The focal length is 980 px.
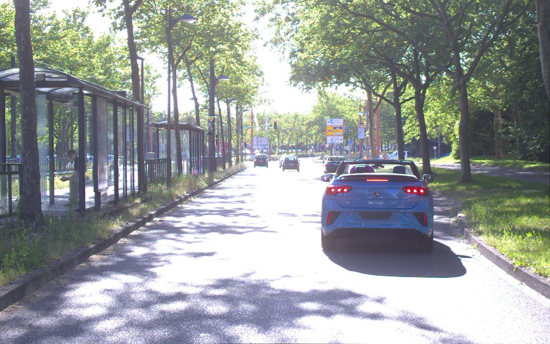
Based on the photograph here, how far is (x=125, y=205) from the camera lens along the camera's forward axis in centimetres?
2126

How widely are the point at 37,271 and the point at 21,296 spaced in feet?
4.53

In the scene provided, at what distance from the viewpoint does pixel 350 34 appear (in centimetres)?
4349

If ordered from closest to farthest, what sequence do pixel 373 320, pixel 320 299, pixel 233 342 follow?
pixel 233 342
pixel 373 320
pixel 320 299

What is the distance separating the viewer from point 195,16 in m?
40.4

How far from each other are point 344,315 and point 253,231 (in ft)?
32.1

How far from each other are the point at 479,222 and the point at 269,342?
41.1ft

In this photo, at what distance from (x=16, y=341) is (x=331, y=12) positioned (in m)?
36.6

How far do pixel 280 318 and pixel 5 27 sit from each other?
1729 inches

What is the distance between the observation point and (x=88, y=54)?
65.6m

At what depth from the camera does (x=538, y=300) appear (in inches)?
415

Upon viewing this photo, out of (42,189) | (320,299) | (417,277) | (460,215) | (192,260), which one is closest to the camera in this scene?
(320,299)

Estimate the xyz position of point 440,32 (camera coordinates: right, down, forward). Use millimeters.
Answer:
(7436, -5978, 43579)

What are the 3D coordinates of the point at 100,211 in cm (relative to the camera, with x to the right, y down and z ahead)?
(-318, 79, 1813)

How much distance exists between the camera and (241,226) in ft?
65.6

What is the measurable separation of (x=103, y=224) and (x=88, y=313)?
275 inches

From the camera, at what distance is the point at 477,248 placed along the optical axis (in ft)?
52.6

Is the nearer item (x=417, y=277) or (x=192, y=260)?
(x=417, y=277)

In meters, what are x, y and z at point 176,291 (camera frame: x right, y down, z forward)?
(-1.05, 1.34, 10.75)

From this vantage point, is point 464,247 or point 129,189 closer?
point 464,247

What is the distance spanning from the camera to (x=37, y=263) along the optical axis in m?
11.6

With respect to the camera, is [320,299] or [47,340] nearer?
[47,340]

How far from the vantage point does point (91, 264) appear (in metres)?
13.2
